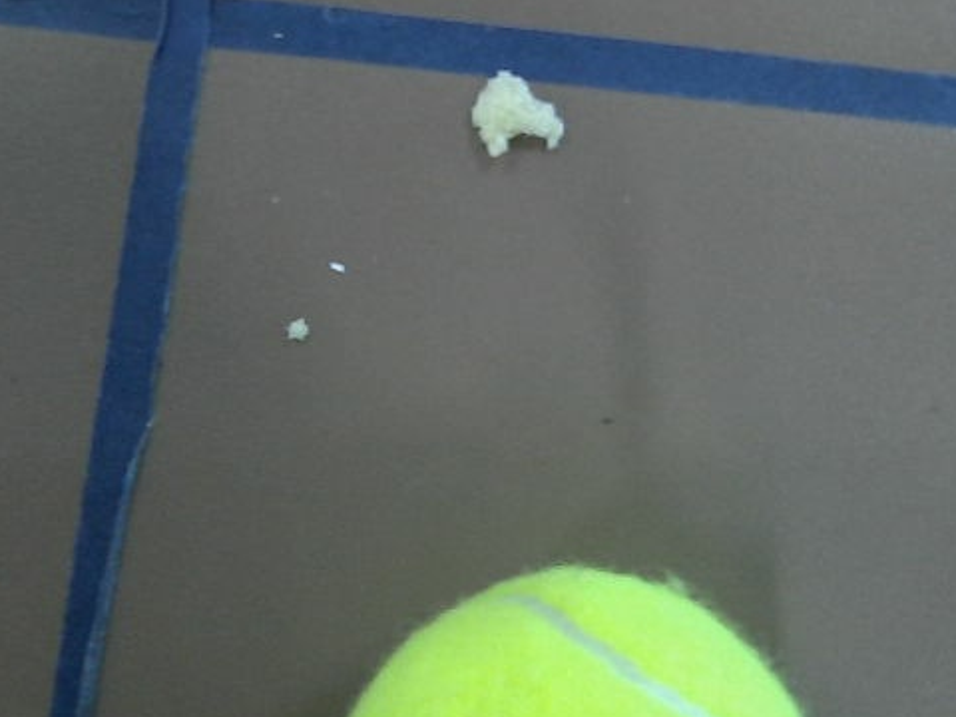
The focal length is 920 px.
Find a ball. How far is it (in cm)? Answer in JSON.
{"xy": [574, 678], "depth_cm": 12.8}
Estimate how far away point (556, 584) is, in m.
0.143
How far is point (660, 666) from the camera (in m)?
0.130
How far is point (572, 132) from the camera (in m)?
0.172
